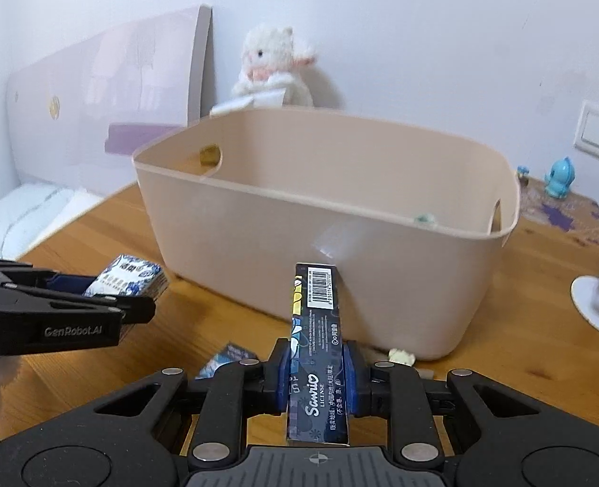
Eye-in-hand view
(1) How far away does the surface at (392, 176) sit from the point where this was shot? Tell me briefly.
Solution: Approximately 35.0 centimeters.
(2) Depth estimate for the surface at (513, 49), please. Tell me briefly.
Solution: 43.7 centimeters or so.
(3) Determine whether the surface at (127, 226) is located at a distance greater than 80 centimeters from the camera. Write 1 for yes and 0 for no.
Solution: 0
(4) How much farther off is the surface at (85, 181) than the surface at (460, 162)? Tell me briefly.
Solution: Estimated 72.4 centimeters.
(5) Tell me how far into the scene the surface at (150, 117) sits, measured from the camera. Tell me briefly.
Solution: The depth is 77.2 centimeters.
